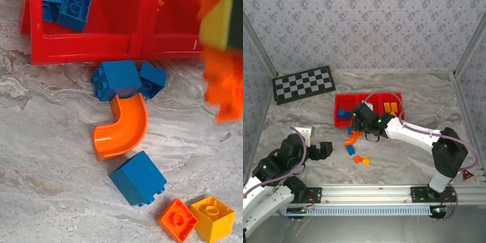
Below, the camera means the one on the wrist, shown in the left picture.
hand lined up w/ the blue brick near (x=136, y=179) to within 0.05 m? No
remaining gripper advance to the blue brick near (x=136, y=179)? Approximately 158 mm
